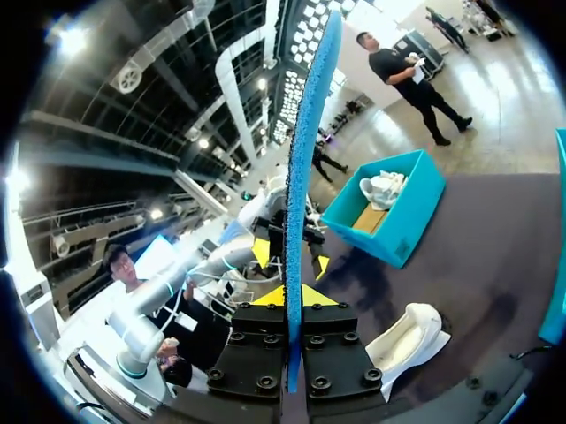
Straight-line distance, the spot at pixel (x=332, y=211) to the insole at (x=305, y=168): 0.7 metres.
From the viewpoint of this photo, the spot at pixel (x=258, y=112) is 6.7 metres away.
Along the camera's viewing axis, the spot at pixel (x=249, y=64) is 4.3 metres out.
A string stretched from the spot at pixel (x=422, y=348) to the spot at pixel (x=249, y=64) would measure 6.7 metres.
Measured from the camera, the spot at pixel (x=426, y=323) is 0.2 metres away.
